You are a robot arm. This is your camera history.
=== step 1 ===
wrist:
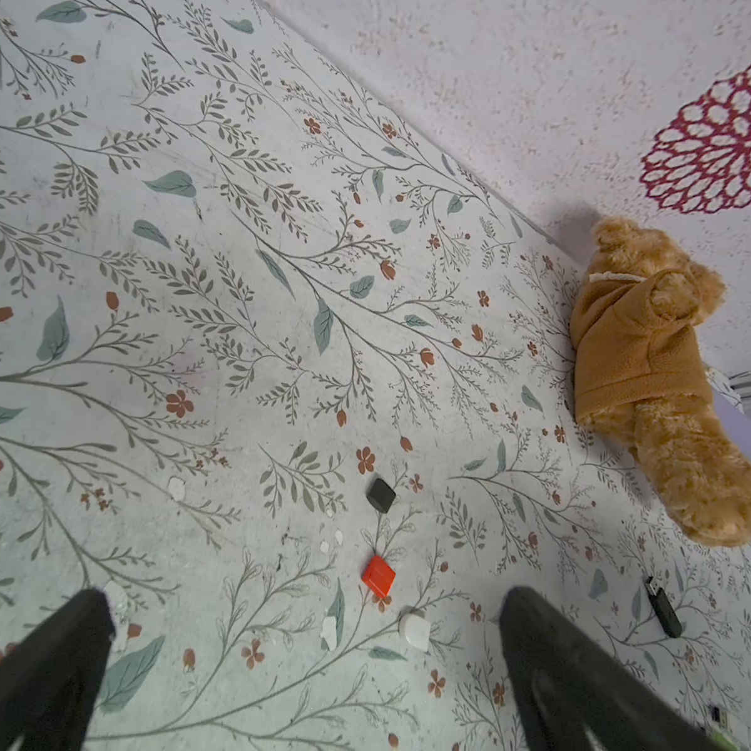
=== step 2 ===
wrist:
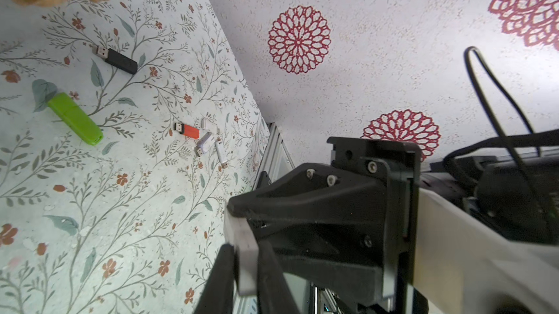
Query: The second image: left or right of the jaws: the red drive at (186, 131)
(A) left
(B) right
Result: (A)
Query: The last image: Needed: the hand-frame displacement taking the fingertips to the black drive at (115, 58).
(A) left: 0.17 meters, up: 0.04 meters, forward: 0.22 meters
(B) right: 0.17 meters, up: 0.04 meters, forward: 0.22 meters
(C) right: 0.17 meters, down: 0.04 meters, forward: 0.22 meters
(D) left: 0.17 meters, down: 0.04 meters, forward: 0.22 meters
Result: (A)
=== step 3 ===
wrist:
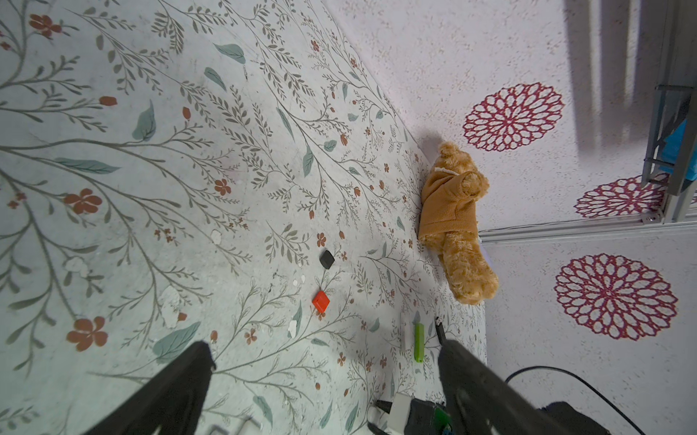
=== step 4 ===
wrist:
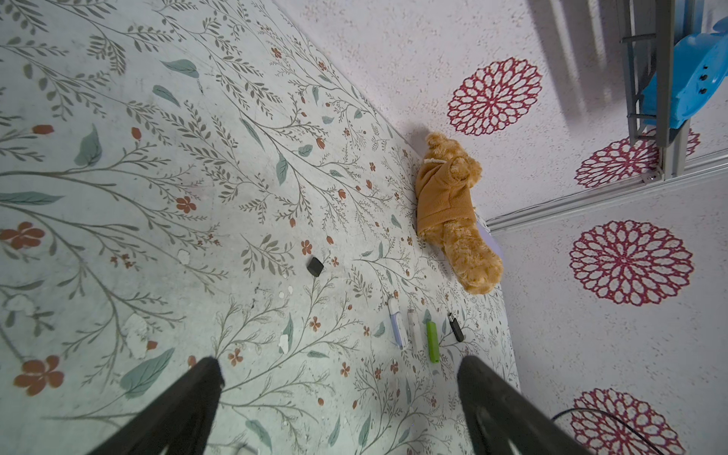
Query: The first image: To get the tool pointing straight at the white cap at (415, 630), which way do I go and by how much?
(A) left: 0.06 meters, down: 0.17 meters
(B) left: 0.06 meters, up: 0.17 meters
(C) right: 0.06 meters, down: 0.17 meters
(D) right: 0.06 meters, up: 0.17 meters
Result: (C)
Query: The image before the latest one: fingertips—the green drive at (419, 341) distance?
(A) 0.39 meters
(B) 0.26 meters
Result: (A)
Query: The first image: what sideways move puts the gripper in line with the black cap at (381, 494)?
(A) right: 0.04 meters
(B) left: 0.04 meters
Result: (A)
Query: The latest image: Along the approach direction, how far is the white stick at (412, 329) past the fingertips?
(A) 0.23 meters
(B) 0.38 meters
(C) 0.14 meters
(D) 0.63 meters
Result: (A)
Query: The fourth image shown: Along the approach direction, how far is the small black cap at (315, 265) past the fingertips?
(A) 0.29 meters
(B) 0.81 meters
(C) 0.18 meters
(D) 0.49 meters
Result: (C)
